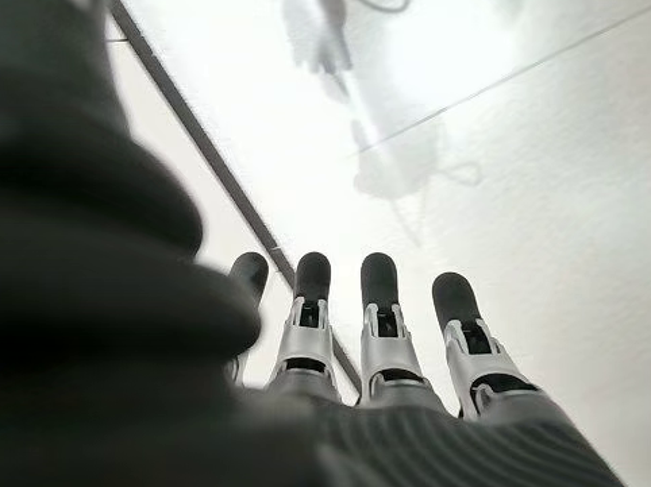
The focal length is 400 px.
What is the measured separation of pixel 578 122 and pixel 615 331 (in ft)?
1.141

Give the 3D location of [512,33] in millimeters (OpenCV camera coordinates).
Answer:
(250, -281, 557)

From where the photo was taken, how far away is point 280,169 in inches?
25.73

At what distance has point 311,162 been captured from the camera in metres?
0.646

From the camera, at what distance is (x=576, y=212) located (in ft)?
2.048

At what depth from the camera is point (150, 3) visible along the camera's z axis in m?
0.598

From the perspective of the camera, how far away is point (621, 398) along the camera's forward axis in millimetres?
711

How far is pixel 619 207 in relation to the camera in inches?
24.19

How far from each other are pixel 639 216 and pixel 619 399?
1.100ft

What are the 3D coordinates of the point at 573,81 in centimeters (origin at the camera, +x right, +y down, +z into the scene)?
(33.6, -22.0, 56.7)

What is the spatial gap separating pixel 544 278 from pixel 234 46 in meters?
0.606

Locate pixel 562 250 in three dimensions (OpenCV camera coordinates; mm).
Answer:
(369, 11, 641)

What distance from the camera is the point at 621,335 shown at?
2.211ft

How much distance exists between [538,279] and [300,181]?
1.365 feet

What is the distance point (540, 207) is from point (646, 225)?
0.489 feet

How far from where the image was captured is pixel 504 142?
23.96 inches

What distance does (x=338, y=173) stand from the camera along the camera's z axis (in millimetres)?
647

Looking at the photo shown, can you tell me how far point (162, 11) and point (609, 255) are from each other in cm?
77.1
